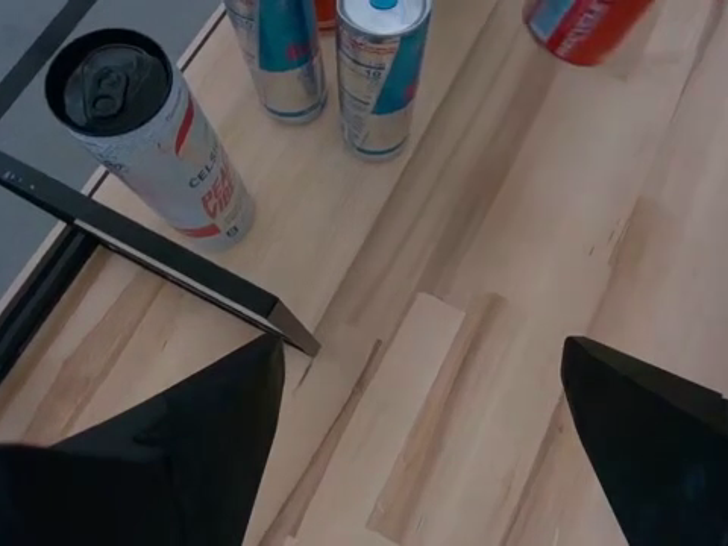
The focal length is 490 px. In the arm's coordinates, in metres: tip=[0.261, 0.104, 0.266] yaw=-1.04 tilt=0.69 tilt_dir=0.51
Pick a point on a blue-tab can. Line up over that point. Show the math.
Blue-tab can: pixel (302, 99)
Where the gripper would land: (400, 424)
Gap right in the picture ≈ -0.072 m
Gap up in the picture ≈ 0.222 m
Picture right, in the arm's axes = (cos(yaw), sin(yaw)) = (cos(-1.04), sin(-1.04)) = (0.506, -0.862)
Picture up, in the arm's axes = (-sin(yaw), cos(yaw)) = (0.862, 0.506)
Move = gap right · picture right + gap up · picture up = -0.072 · (0.506, -0.862) + 0.222 · (0.862, 0.506) = (0.155, 0.174) m
Target = tip + move = (0.261, 0.104) + (0.155, 0.174) = (0.416, 0.278) m
Distance to move = √(0.155² + 0.174²) = 0.233 m
Lined up to begin with (within 0.02 m)? 0.233 ≥ 0.02, so no
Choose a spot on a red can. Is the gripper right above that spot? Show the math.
Red can: pixel (578, 28)
Where the gripper would land: (400, 424)
Gap right in the picture ≈ 0.107 m
Gap up in the picture ≈ 0.225 m
Picture right, in the arm's axes = (cos(yaw), sin(yaw)) = (cos(-1.04), sin(-1.04)) = (0.506, -0.862)
Picture up, in the arm's axes = (-sin(yaw), cos(yaw)) = (0.862, 0.506)
Move = gap right · picture right + gap up · picture up = 0.107 · (0.506, -0.862) + 0.225 · (0.862, 0.506) = (0.248, 0.022) m
Target = tip + move = (0.261, 0.104) + (0.248, 0.022) = (0.509, 0.126) m
Distance to move = √(0.248² + 0.022²) = 0.249 m
Lined up (within 0.02 m)? 0.249 ≥ 0.02, so no
